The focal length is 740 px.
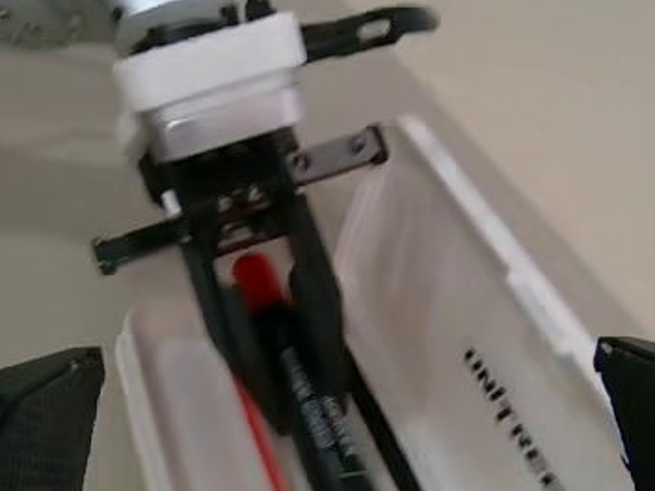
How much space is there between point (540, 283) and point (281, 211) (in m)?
0.09

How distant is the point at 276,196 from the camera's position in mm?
239

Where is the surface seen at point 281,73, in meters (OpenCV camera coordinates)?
(-0.013, -0.048, 0.211)

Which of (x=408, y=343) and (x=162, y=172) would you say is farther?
(x=408, y=343)

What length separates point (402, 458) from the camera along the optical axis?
270mm

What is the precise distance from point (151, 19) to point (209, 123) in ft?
0.16

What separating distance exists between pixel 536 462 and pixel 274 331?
97 millimetres

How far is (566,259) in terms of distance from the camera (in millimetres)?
418

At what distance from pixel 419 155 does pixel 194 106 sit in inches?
3.94

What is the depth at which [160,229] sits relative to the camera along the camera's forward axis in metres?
0.24

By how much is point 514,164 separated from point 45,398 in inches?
17.29

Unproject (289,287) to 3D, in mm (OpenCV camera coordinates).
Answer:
(-13, 15, 253)

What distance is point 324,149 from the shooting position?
24.9 cm

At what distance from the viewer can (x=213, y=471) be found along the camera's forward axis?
25.8 centimetres

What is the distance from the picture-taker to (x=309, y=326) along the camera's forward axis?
244 millimetres

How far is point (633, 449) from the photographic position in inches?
3.70

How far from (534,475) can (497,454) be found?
1.8cm

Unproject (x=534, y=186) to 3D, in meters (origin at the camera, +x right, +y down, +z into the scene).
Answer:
(0.130, -0.036, 0.471)

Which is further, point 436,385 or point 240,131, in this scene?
point 436,385

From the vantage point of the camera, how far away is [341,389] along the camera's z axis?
0.24 m
